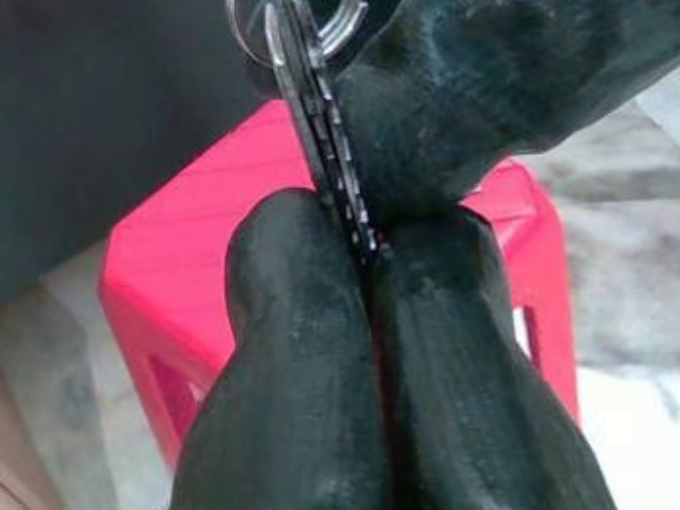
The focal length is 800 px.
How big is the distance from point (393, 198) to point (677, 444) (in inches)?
35.16

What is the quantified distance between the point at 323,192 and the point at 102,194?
829 mm

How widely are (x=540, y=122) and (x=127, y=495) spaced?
940mm

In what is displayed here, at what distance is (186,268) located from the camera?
567 mm

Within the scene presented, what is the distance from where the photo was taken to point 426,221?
8.9cm

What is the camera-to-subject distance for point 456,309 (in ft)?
0.24

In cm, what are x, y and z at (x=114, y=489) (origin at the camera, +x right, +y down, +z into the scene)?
(-27.1, 28.2, 94.5)

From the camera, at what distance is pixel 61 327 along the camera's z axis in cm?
111.4

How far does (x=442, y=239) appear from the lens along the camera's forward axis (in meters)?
0.09

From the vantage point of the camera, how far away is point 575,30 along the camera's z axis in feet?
0.28

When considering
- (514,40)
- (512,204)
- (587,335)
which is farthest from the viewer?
(587,335)

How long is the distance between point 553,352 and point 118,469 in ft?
1.85

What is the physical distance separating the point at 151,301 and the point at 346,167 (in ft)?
1.61

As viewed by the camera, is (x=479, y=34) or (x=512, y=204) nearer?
(x=479, y=34)

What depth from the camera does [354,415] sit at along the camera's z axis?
6.3 centimetres

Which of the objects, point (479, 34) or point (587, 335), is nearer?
point (479, 34)

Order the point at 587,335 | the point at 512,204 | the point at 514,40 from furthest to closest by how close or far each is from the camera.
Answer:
the point at 587,335
the point at 512,204
the point at 514,40

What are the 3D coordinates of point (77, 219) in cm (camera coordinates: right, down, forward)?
(-29.4, -3.9, 87.0)

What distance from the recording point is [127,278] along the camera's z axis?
1.879 ft

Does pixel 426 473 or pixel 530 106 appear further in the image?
pixel 530 106

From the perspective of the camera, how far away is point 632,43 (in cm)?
8.7

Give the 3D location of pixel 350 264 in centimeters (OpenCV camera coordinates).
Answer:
(0.1, 0.1, 8.5)

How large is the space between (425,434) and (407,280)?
2.1 centimetres
